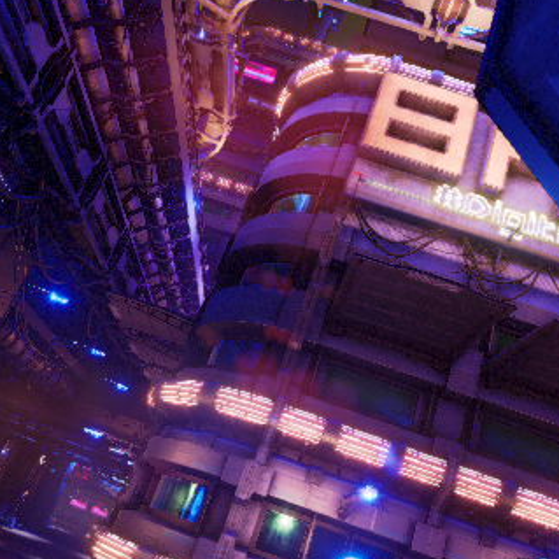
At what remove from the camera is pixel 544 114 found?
2.56m

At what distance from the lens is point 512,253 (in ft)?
60.1

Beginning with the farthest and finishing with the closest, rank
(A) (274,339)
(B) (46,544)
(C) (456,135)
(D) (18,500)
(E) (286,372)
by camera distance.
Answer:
(D) (18,500) → (B) (46,544) → (C) (456,135) → (A) (274,339) → (E) (286,372)

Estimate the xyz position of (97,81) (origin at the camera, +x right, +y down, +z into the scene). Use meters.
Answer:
(-6.02, -6.46, 18.88)

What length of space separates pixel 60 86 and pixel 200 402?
10009 millimetres

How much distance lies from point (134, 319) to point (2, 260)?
570cm

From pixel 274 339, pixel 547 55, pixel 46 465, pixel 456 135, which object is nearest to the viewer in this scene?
pixel 547 55

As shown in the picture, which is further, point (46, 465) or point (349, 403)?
point (46, 465)

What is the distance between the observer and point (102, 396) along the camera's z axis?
41.2m

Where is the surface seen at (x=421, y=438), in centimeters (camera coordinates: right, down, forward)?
(413, 469, 1611)

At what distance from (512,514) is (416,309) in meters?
6.17

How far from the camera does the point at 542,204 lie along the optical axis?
18.7m

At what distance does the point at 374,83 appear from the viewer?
21628 millimetres

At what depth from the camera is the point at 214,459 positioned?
1545 centimetres

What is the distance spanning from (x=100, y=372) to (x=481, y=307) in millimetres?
34405

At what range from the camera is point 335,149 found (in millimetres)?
20356

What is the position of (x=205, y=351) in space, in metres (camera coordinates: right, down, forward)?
(-2.65, 2.62, 19.91)

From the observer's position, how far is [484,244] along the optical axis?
1840 cm

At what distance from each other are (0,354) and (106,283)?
34.3 ft

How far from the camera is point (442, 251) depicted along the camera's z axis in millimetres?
18066

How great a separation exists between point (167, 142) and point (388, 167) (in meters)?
9.07

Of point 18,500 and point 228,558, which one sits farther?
point 18,500

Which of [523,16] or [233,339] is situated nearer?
[523,16]
